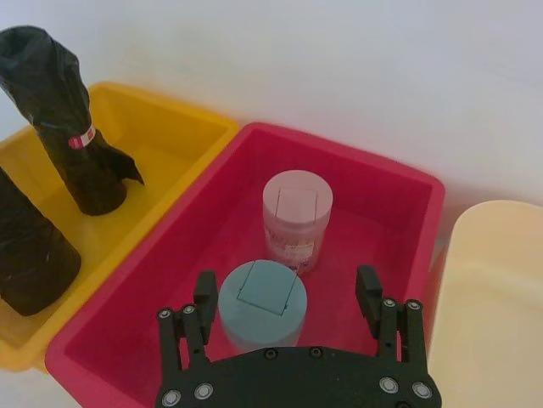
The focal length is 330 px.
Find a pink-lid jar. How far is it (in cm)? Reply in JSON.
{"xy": [297, 195], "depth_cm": 23.6}
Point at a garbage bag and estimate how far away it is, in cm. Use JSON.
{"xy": [40, 78], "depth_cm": 21.8}
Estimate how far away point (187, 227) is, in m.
0.257
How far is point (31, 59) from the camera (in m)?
0.211
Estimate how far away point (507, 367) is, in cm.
24.2
